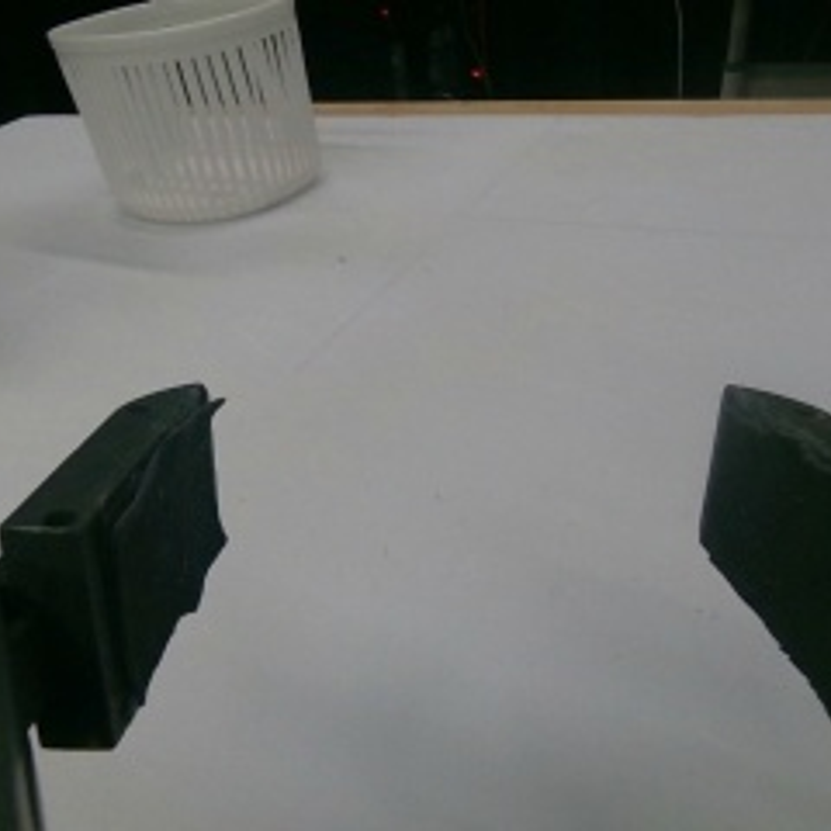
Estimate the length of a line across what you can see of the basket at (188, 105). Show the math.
Actual span ≈ 11.4 cm
Edges: (87, 130), (305, 88)
Apparent span = √((305 − 87)² + (130 − 88)²) = 222 px
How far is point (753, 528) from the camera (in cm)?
8.5
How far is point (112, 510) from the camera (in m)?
0.07
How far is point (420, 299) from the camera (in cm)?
29.4
